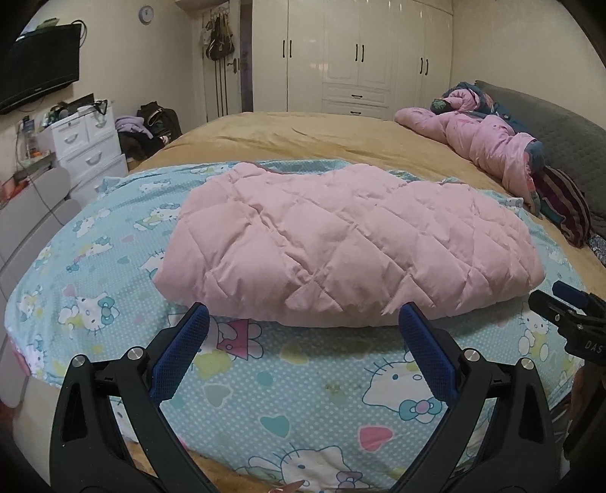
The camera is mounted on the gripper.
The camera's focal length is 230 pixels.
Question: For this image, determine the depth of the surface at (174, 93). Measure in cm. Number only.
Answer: 210.0

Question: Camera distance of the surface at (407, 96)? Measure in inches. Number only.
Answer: 85.5

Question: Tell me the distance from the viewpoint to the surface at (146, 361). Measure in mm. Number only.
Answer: 60

